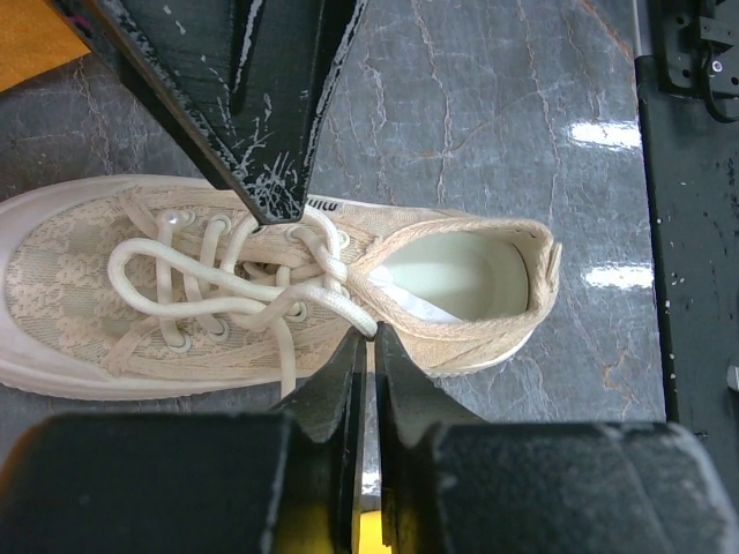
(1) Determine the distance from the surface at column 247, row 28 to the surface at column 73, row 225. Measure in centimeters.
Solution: 12.2 centimeters
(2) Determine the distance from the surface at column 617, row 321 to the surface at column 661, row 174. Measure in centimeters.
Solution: 10.6 centimeters
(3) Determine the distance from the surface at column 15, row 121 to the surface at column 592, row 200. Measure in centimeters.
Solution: 31.8 centimeters
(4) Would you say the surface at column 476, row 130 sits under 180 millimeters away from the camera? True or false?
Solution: false
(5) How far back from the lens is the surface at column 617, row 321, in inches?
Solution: 10.7 inches
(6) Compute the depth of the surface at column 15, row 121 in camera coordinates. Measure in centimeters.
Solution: 21.7 centimeters
